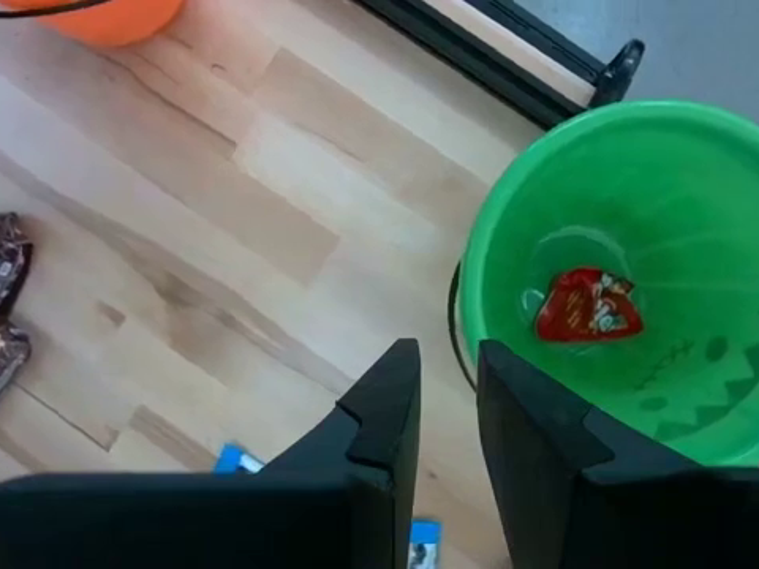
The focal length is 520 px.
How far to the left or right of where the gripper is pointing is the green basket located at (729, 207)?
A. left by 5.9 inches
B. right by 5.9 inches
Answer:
B. right by 5.9 inches
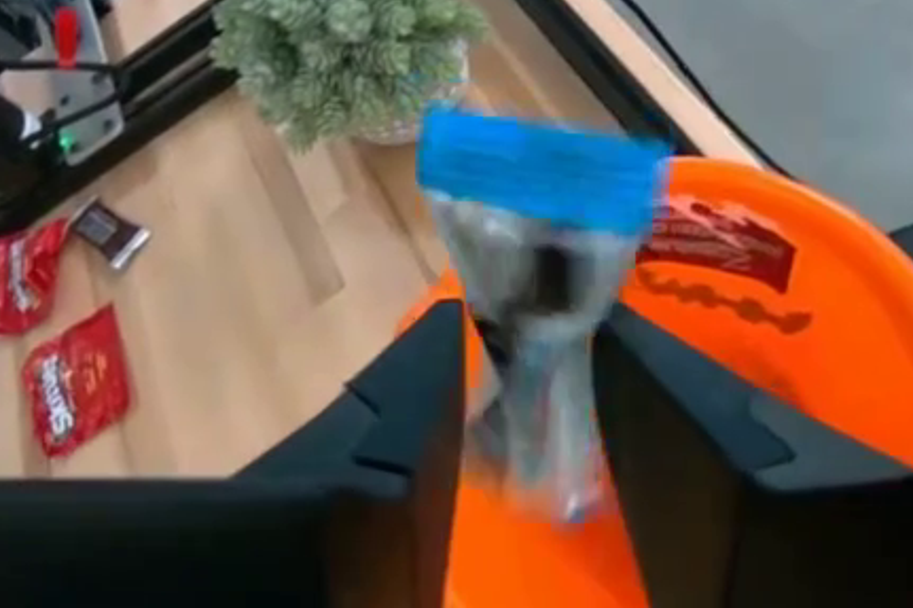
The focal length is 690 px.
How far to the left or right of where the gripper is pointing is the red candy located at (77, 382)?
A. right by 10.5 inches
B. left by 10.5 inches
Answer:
B. left by 10.5 inches
